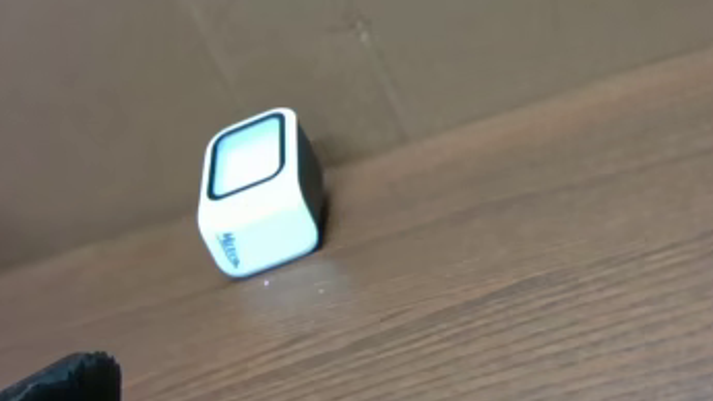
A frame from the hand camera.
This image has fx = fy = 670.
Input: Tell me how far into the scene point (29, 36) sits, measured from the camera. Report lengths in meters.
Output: 0.694 m
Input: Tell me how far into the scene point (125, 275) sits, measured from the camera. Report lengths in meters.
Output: 0.688 m
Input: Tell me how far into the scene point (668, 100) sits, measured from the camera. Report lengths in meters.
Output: 0.498 m
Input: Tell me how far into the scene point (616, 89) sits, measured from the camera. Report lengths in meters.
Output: 0.550 m
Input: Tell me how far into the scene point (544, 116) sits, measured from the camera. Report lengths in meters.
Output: 0.572 m
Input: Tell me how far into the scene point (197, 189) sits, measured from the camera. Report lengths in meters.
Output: 0.750 m
